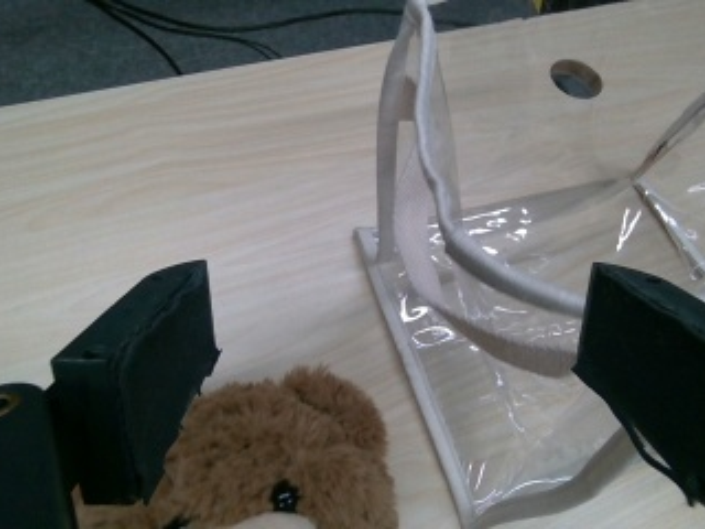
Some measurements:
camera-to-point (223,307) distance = 316 mm.
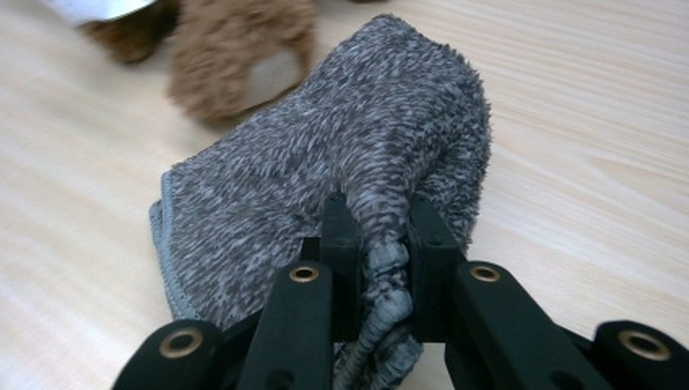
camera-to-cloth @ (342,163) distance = 109 mm.
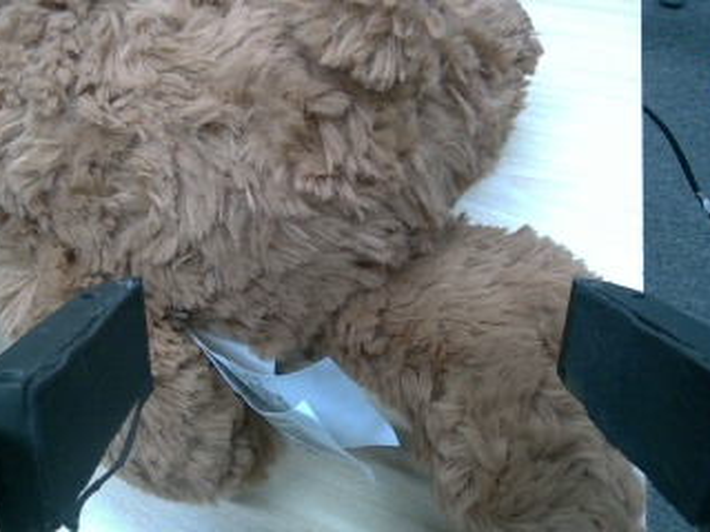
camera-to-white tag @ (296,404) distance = 102 mm.
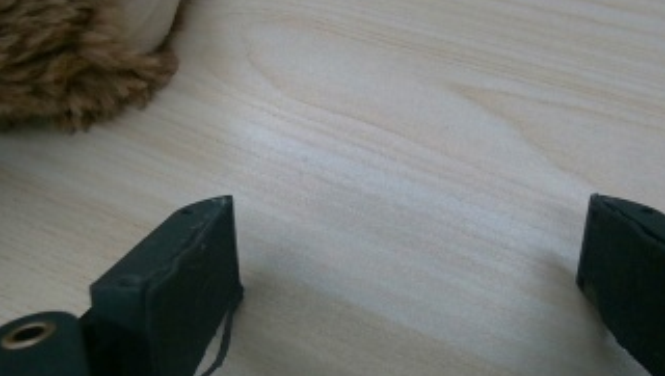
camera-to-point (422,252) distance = 107 mm.
